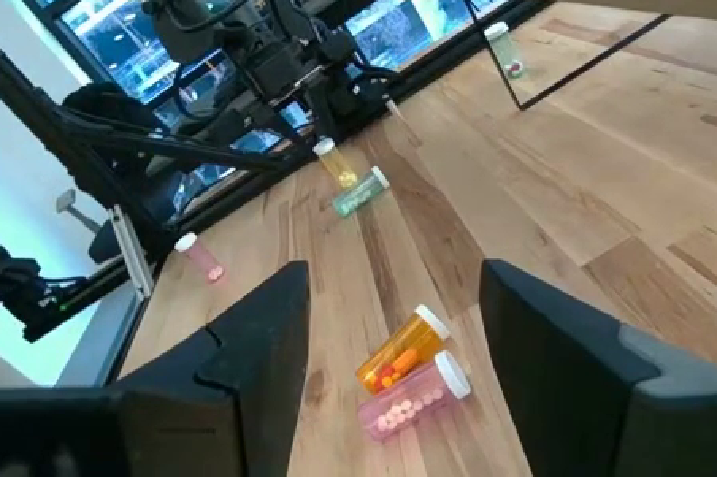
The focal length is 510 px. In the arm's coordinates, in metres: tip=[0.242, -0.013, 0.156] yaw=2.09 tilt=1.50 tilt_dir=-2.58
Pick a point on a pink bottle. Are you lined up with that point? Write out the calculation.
Pink bottle: pixel (433, 387)
Where the gripper would land if lowered straight down: below the picture
Gap right in the picture ≈ -0.060 m
Gap up in the picture ≈ 0.133 m
Picture right, in the arm's axes = (cos(yaw), sin(yaw)) = (cos(2.09), sin(2.09)) = (-0.496, 0.868)
Picture up, in the arm's axes = (-sin(yaw), cos(yaw)) = (-0.868, -0.496)
Move = gap right × picture right + gap up × picture up = -0.060 × (-0.496, 0.868) + 0.133 × (-0.868, -0.496) = (-0.086, -0.118) m
New position = tip + move = (0.242, -0.013) + (-0.086, -0.118) = (0.156, -0.131) m
Length of the move = √((-0.086)² + (-0.118)²) = 0.146 m
Lined up (within 0.02 m)? 0.146 ≥ 0.02, so no
